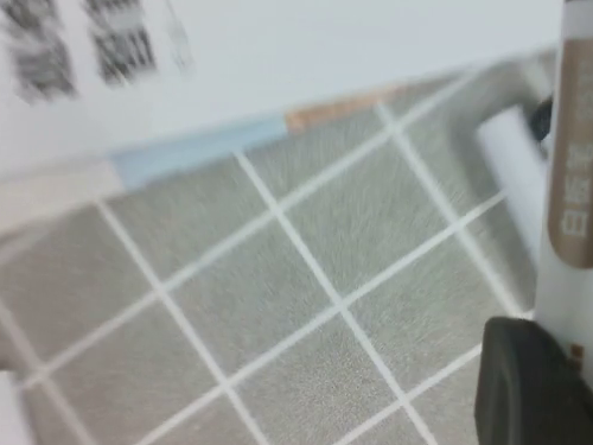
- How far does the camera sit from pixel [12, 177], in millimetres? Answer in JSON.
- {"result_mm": 245}
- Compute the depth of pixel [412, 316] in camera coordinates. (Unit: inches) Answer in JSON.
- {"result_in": 9.8}
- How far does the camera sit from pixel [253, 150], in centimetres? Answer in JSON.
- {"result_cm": 24.6}
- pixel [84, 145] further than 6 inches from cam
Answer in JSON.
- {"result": true}
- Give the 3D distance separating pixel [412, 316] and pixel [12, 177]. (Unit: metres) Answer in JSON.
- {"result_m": 0.144}
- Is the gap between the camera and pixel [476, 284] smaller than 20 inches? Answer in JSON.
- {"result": true}
